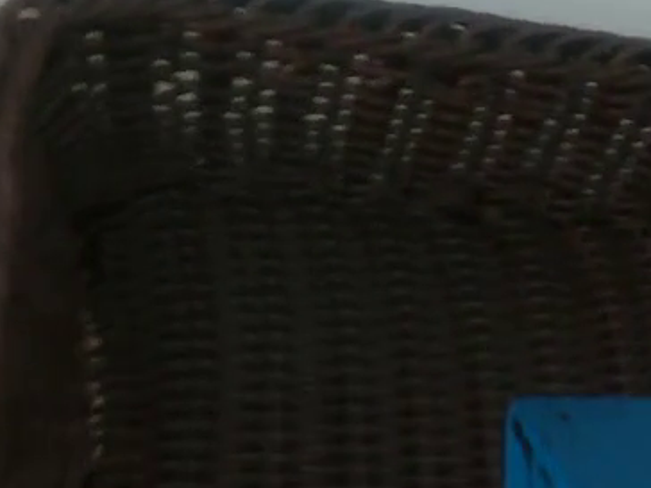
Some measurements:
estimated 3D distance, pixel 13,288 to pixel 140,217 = 72mm
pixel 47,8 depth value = 270mm
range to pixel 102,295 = 302mm
